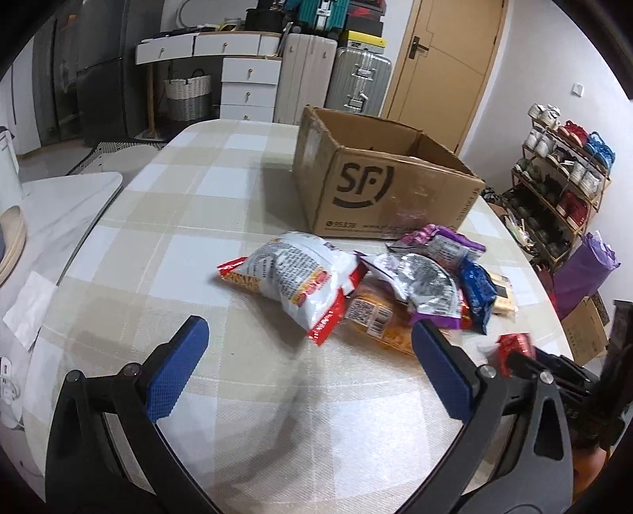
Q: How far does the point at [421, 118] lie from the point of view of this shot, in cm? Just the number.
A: 186.9
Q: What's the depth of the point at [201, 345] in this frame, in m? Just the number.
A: 0.098
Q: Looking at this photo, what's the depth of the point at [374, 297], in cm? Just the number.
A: 18.3
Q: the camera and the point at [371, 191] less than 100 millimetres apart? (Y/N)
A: N
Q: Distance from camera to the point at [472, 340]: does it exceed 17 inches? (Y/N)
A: N
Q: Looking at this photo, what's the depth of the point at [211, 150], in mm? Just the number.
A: 381
